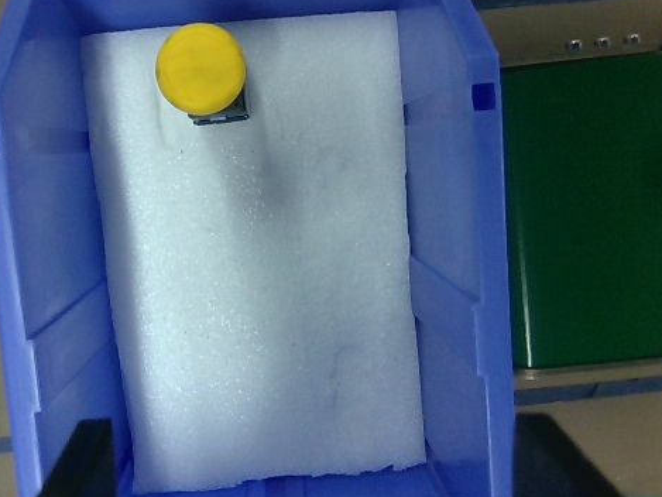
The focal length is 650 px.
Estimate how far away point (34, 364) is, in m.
0.258
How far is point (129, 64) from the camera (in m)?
0.351
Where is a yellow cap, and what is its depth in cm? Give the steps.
Pixel: (199, 60)
Edges: (180, 28), (220, 109)
Size in pixels = sqrt((220 - 180)^2 + (109 - 28)^2) = 90 px
Physical size: about 3.7 cm
Depth = focal length * physical size / size in pixels = 650 * 3.7 / 90 = 26.7 cm
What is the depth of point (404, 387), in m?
0.362
